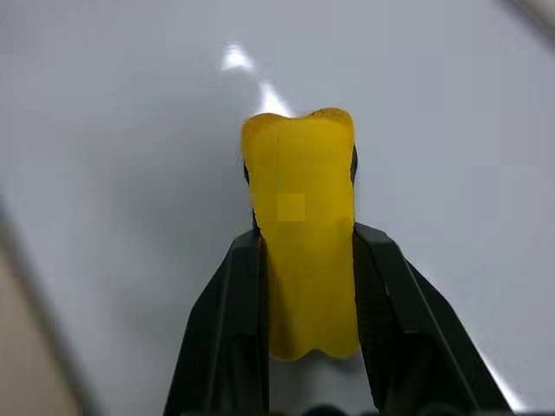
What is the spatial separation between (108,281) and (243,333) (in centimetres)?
8.5

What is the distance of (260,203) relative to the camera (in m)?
0.095

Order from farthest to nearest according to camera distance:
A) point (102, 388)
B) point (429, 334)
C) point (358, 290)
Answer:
point (102, 388) > point (358, 290) > point (429, 334)

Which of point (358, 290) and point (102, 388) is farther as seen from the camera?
point (102, 388)

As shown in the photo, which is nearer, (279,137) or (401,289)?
(401,289)

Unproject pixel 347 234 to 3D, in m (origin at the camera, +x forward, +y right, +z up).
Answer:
(0.093, 0.019, -0.007)

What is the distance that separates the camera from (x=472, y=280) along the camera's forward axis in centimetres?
11.6

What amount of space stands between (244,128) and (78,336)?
97 mm

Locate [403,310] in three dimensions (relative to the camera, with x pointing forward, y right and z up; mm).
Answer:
(65, 24, -19)

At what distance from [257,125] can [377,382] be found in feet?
0.242

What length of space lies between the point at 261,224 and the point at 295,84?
68 millimetres

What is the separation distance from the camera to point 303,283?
9.0 centimetres

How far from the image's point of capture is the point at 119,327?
0.398ft

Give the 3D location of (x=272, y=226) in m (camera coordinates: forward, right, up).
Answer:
(0.093, -0.001, -0.005)

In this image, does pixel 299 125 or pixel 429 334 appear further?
pixel 299 125

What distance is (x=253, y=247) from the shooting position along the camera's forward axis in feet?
0.278

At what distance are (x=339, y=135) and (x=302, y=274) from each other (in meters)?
0.040

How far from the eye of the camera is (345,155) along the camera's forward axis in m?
0.099

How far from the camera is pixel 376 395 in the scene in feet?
0.256

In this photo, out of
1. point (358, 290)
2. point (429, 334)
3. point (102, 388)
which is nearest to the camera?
point (429, 334)

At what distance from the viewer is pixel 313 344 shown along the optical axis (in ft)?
0.293

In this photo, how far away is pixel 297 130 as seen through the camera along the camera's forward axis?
98 mm

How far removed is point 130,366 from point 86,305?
0.028 m
